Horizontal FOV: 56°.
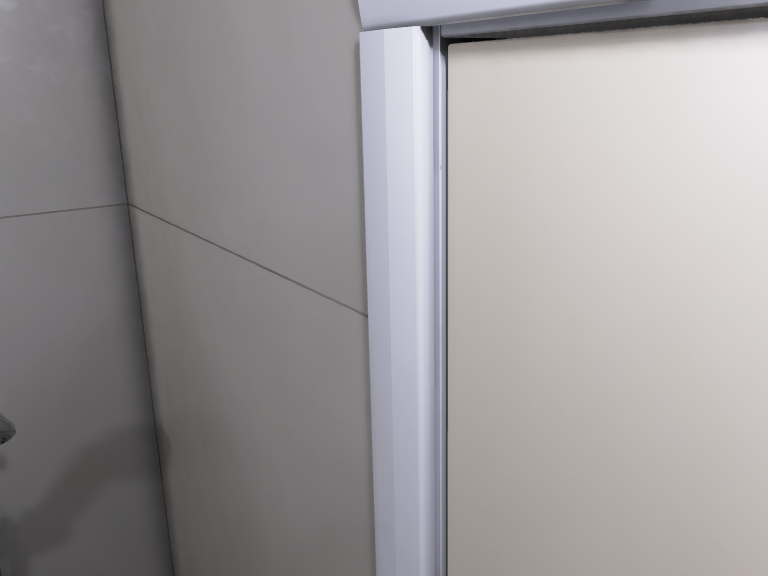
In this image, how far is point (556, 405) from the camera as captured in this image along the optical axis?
0.343m

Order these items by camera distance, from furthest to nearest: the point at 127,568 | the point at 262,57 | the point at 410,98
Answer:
the point at 127,568, the point at 262,57, the point at 410,98

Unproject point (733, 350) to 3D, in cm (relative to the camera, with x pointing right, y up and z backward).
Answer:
(12.6, -2.3, -26.1)

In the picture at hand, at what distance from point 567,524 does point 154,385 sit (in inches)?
28.59

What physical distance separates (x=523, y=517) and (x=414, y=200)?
17.7cm

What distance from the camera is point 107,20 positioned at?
84.2cm

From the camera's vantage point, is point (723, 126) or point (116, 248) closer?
point (723, 126)

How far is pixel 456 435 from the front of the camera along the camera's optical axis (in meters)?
0.416

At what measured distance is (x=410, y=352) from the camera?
0.417 m

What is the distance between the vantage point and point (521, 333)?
355 millimetres

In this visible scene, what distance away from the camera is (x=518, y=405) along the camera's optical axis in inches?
14.40

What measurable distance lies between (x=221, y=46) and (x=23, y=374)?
0.531 m

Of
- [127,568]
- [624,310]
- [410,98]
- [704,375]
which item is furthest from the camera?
[127,568]

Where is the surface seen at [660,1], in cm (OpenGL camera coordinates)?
(9.9, 10.3, -25.9)

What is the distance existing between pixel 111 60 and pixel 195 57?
0.950ft

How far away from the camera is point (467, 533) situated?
1.391 ft

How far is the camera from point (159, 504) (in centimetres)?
102.4

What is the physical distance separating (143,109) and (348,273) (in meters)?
0.437

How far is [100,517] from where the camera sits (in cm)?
98.0

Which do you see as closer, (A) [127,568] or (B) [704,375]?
(B) [704,375]

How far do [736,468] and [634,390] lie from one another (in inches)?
1.93

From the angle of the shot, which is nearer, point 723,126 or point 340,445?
point 723,126

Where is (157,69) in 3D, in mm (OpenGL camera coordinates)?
(-226, 218, -720)
